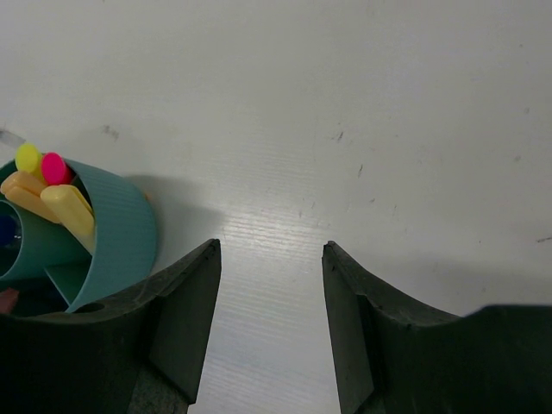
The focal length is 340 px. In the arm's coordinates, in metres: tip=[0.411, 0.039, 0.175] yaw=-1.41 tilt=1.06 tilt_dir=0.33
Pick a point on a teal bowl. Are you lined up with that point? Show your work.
Teal bowl: pixel (119, 231)
Where the gripper would land if it went straight down: (330, 254)
Error right in the image ≈ -0.163 m
Error up in the image ≈ 0.016 m
Image right, in the arm's axes = (cos(yaw), sin(yaw)) = (cos(-1.41), sin(-1.41)) = (0.160, -0.987)
Image up, in the arm's axes = (-sin(yaw), cos(yaw)) = (0.987, 0.160)
Move = error right × image right + error up × image up = -0.163 × (0.160, -0.987) + 0.016 × (0.987, 0.160) = (-0.010, 0.163) m
Target = tip + move = (0.411, 0.039) + (-0.010, 0.163) = (0.401, 0.202) m
Length of the move = √((-0.010)² + 0.163²) = 0.163 m
Lined up (within 0.02 m)? 0.163 ≥ 0.02, so no
